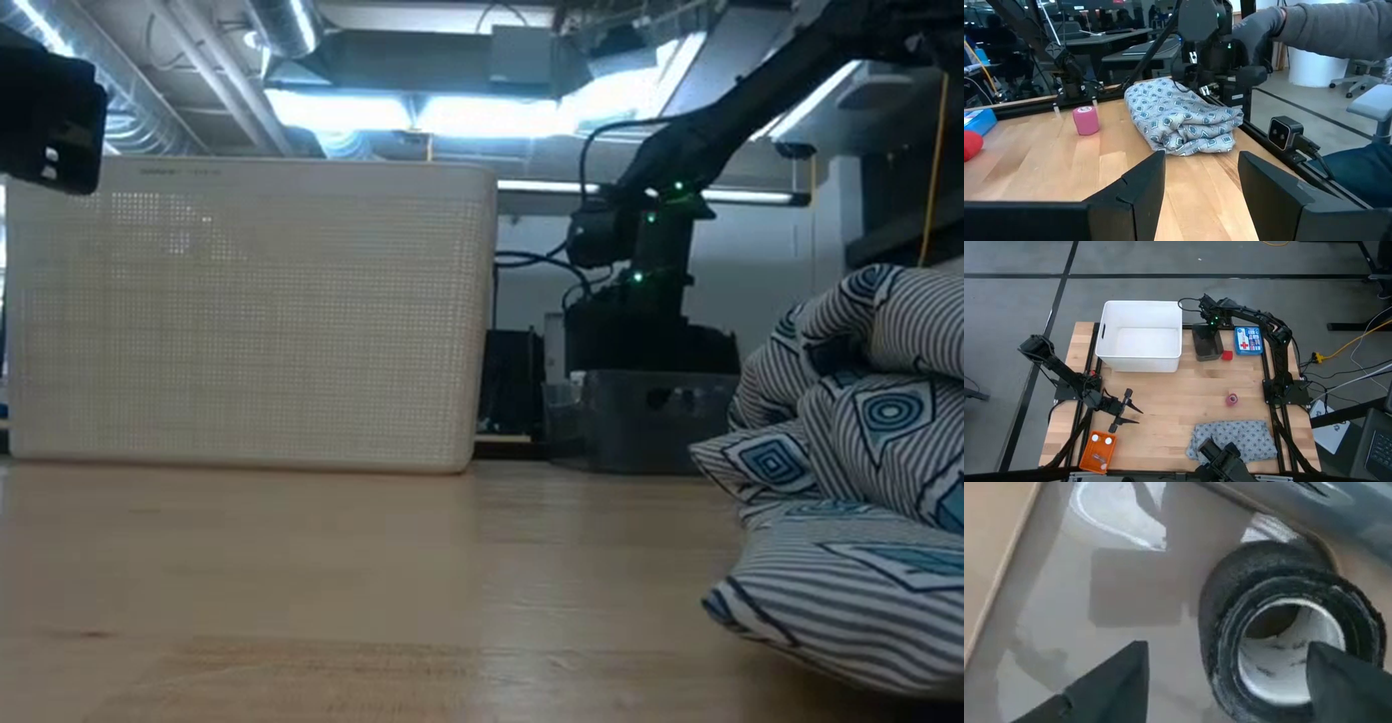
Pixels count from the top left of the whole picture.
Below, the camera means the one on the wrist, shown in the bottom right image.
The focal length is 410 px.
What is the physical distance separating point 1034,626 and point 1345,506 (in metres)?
0.130

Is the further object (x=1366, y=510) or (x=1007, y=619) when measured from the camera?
(x=1007, y=619)

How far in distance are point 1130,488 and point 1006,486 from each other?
48 millimetres

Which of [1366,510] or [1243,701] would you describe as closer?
[1243,701]

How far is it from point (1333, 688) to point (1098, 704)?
51 millimetres

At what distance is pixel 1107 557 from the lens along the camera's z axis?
0.160 meters

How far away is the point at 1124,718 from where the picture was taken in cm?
8.1

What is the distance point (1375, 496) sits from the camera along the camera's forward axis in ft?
0.452

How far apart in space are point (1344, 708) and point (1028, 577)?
128 millimetres

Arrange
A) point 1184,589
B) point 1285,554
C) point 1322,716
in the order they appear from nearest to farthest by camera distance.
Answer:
1. point 1322,716
2. point 1285,554
3. point 1184,589

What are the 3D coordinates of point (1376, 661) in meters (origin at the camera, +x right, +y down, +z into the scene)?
(0.052, 0.015, 0.105)

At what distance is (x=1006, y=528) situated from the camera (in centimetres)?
16.1

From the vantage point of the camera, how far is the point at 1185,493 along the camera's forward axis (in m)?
0.153

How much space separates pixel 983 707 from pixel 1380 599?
0.170 metres

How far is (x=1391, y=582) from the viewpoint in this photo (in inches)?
6.05

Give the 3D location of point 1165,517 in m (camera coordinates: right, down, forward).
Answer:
(-0.005, -0.032, 0.155)

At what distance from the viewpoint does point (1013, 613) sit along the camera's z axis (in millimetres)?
168

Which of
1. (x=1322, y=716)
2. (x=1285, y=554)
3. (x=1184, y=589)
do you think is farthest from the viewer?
(x=1184, y=589)

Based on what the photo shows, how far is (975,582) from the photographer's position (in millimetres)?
167

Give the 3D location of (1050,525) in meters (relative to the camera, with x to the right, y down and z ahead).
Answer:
(-0.050, -0.030, 0.159)

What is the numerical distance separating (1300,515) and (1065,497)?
90mm

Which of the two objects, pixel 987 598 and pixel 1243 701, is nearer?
pixel 1243 701

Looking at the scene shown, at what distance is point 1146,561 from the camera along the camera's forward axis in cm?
15.9
